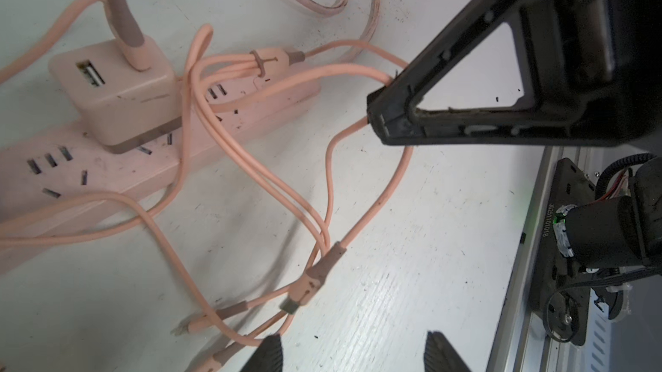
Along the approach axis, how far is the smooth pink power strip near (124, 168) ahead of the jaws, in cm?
7.8 cm along the approach axis.
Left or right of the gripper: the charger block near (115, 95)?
My answer: left.
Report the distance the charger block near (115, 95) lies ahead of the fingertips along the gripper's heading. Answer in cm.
Approximately 6.2 cm.
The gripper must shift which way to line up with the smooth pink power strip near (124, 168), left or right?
The answer is left.
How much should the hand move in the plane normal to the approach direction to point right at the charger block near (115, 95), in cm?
The gripper should go 10.2 cm left and 6.5 cm up.
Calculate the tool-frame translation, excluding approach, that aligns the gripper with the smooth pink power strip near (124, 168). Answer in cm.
It's 12.4 cm left and 2.6 cm up.
